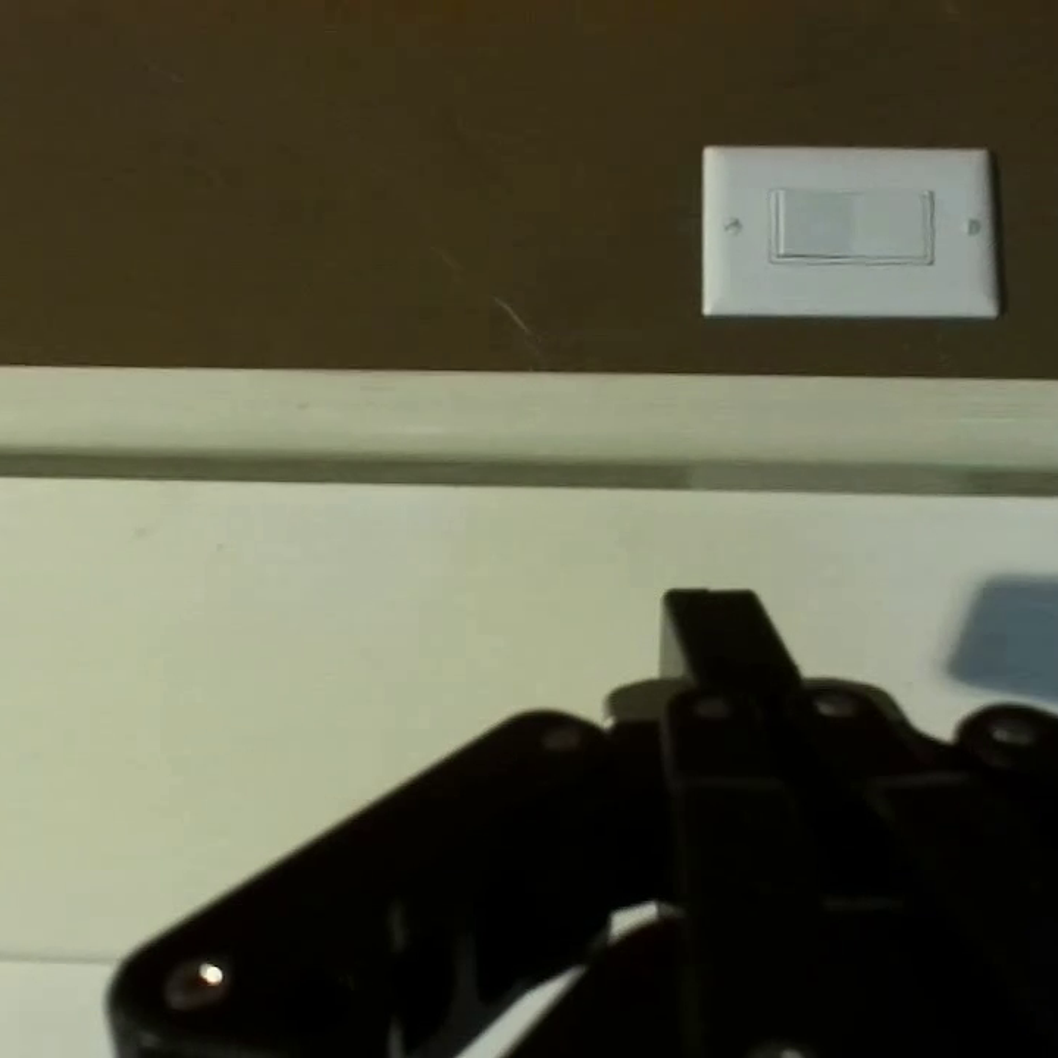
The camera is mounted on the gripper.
<question>I'd like to know the width of the light switch at x=853, y=231. In meters, please.</question>
<answer>Roughly 0.074 m.</answer>
<question>wondering how long the light switch at x=853, y=231 is
In meters, please.</question>
<answer>Roughly 0.124 m.</answer>
<question>What is the depth value of the light switch at x=853, y=231 (meters)?</question>
<answer>Roughly 0.457 m.</answer>
